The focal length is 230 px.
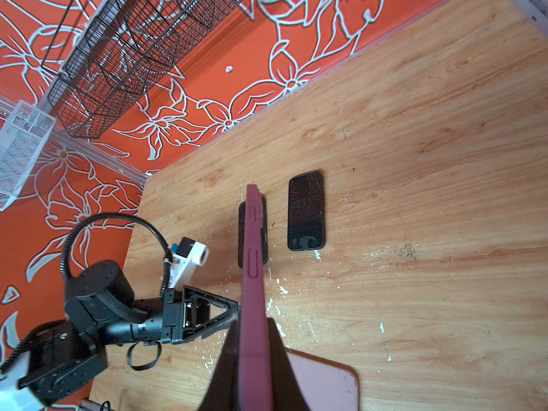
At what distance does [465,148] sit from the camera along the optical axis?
365mm

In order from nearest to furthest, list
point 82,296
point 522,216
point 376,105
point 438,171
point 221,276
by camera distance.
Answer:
1. point 82,296
2. point 522,216
3. point 438,171
4. point 376,105
5. point 221,276

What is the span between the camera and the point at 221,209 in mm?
612

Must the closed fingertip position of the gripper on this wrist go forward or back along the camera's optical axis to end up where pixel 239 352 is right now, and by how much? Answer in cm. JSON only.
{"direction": "back", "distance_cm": 2.8}

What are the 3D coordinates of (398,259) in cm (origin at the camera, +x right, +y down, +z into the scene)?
(17.9, 7.4, 35.8)

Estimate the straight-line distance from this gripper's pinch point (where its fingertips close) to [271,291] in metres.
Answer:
0.367

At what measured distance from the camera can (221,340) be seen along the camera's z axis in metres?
0.466

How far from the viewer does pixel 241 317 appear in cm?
7.4

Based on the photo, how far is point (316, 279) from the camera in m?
0.410

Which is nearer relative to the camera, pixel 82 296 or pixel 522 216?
pixel 82 296

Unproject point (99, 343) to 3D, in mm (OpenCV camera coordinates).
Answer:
(-245, 181, 306)

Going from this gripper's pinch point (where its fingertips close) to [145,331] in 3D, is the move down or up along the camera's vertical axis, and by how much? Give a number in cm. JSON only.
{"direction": "down", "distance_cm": 12.0}

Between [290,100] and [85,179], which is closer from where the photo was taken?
[290,100]

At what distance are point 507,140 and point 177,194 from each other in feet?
2.544

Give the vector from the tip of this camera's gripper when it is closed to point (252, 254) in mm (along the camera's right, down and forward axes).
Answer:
(1, -28, 3)

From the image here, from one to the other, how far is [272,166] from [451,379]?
44.1 cm

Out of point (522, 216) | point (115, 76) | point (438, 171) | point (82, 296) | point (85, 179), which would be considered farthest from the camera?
point (85, 179)

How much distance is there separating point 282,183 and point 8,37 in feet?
2.396

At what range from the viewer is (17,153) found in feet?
1.751

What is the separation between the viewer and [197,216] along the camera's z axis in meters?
0.658

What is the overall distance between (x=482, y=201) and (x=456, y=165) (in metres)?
0.059

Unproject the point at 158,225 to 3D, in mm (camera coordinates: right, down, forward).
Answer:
(-401, 65, 762)

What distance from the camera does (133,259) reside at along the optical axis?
771mm

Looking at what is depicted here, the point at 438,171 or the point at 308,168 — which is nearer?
the point at 438,171

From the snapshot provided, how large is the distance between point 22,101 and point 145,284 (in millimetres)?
578

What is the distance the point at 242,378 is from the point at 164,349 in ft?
2.020

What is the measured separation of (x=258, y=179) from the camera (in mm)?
576
